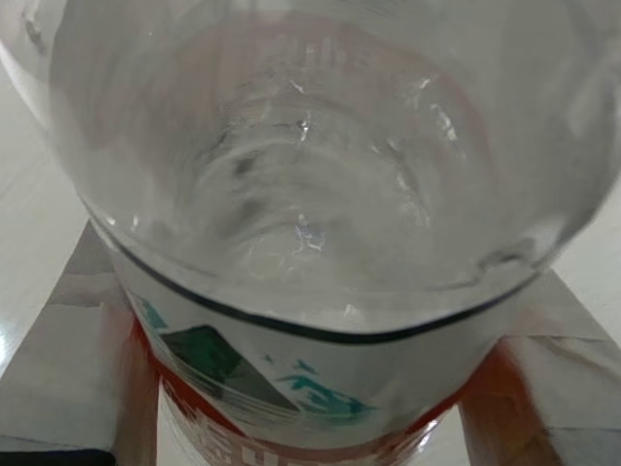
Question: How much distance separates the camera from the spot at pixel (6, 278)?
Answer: About 346 millimetres.

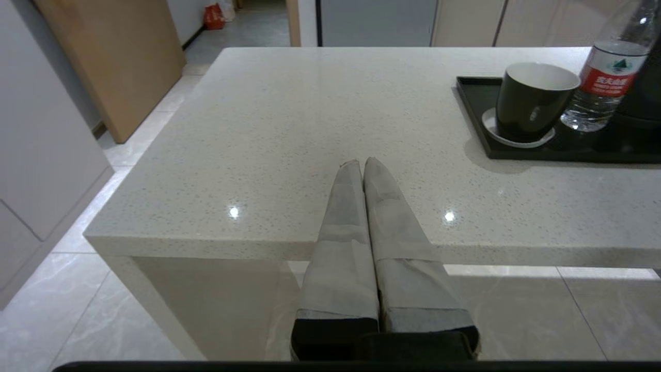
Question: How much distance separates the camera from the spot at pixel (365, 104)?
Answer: About 604 millimetres.

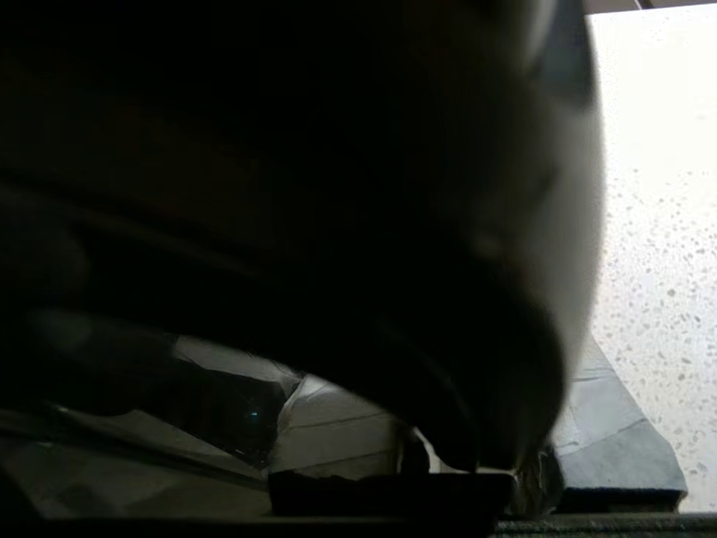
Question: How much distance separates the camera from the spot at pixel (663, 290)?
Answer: About 241 millimetres.

